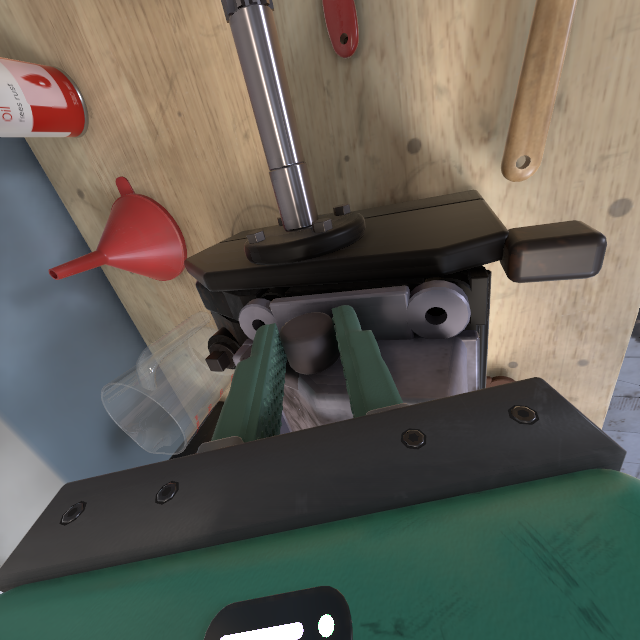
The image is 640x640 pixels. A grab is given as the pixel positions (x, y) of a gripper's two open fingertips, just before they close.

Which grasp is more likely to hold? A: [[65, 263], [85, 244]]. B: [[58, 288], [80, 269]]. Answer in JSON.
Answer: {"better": "A", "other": "finger_hits_object"}

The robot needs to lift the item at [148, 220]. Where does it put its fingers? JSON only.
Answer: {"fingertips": [[75, 226], [100, 299]]}

